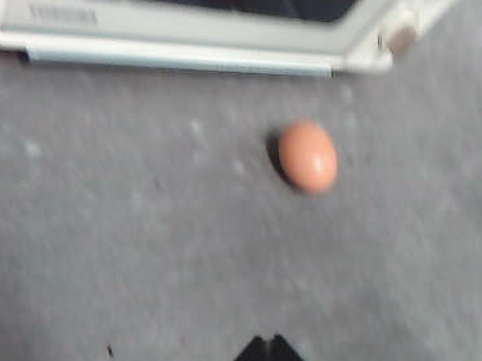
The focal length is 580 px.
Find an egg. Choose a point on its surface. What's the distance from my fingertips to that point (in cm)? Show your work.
Where the fingertips would meet: at (274, 351), depth ≈ 12.3 cm
Egg: at (307, 154), depth ≈ 44.6 cm
Ahead = object depth - fingertip depth = 44.6 - 12.3 = 32.3 cm
Right of the fingertips ≈ 2.8 cm
Down from the fingertips ≈ -7.3 cm
Straight-line distance = sqrt(ahead^2 + right^2 + down^2) = sqrt(32.3^2 + 2.8^2 + (-7.3)^2) = 33.2 cm
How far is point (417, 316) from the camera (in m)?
0.460
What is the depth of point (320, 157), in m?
0.448
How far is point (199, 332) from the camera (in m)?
0.357
